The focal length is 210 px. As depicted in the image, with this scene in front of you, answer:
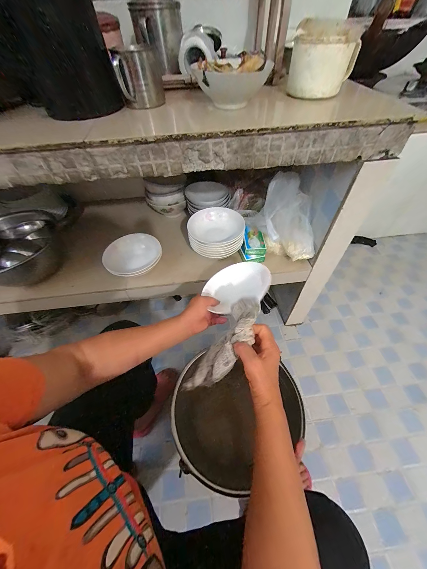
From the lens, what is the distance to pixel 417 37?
2.472ft

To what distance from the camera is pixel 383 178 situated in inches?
17.74

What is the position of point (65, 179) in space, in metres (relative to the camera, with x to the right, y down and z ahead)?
(-0.279, -0.199, 0.390)

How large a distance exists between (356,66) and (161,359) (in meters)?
1.38

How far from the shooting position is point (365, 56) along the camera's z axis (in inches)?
30.36

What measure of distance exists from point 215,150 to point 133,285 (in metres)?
0.44

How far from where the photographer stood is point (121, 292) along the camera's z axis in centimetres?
64.6

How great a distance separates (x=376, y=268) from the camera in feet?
3.55

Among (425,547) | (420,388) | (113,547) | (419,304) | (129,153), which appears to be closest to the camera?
(113,547)

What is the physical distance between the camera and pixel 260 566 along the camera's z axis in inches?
8.96

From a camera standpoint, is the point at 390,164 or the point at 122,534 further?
the point at 390,164

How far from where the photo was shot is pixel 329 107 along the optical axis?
1.567 feet

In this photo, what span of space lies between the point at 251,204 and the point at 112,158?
1.582ft

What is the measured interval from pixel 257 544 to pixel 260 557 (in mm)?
10

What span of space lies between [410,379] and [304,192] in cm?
81.3

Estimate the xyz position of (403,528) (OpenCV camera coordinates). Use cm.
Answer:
(51.8, 66.5, 56.3)

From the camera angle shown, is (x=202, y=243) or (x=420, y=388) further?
(x=420, y=388)

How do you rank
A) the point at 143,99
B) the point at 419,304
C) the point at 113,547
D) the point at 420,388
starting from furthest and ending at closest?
the point at 419,304
the point at 420,388
the point at 143,99
the point at 113,547

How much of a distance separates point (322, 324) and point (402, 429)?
40.9cm

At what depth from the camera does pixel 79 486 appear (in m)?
0.23

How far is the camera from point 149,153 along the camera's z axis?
1.186 feet

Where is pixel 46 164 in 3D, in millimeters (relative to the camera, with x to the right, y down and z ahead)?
(-299, -214, 369)

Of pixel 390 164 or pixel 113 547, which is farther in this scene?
pixel 390 164
